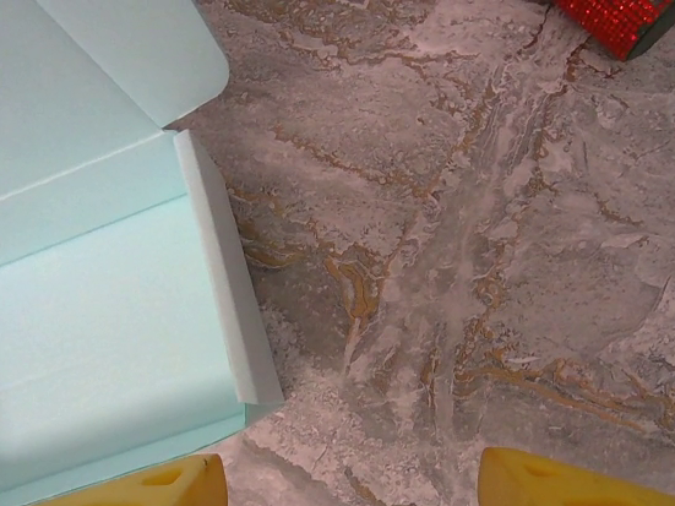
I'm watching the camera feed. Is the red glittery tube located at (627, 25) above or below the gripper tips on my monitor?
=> above
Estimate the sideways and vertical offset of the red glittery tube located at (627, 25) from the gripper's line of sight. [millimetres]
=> right 98, up 87
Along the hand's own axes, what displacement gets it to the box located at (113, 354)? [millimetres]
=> left 100, down 37, forward 102
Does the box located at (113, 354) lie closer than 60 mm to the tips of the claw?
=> no
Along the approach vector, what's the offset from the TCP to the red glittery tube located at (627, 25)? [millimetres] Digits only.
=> 121
